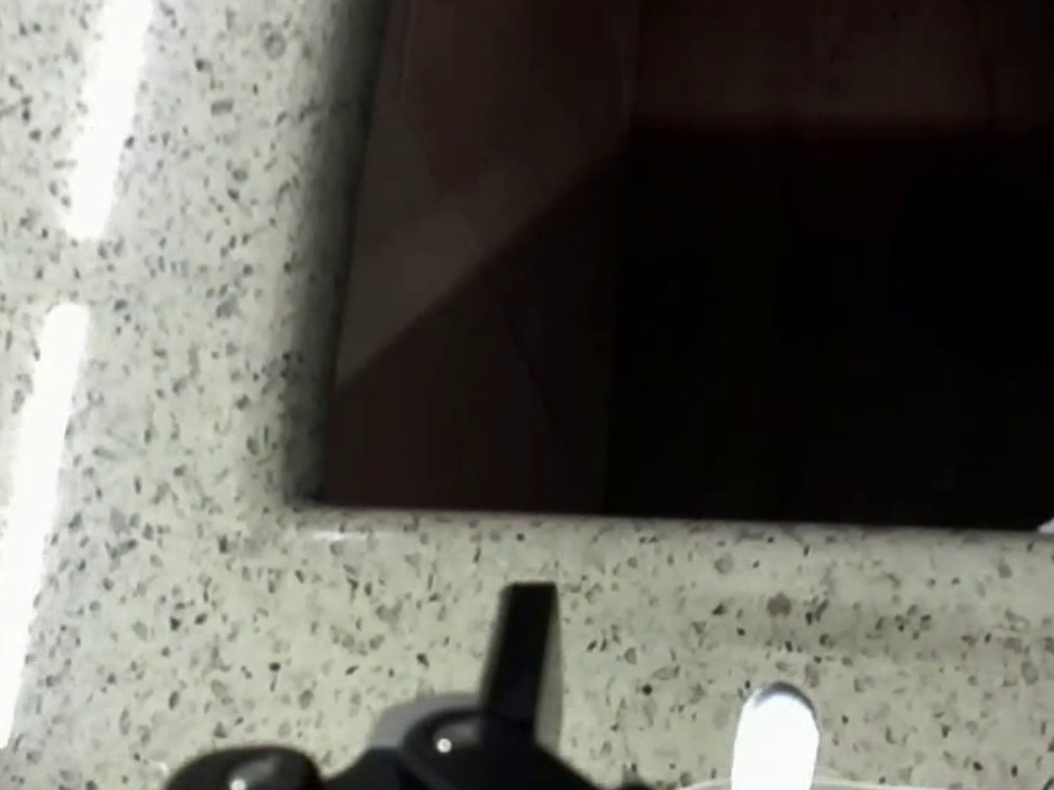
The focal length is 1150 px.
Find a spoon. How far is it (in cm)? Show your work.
Location: (773, 775)
Opposite edges: (731, 771), (811, 785)
Apparent size = sqrt((811 - 731)^2 + (785 - 771)^2) = 81 px
Physical size ≈ 1.4 cm
Depth = focal length * physical size / apparent size = 1150 * 1.4 / 81 = 19.9 cm
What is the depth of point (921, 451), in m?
1.08
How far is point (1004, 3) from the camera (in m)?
1.19
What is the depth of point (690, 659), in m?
0.27
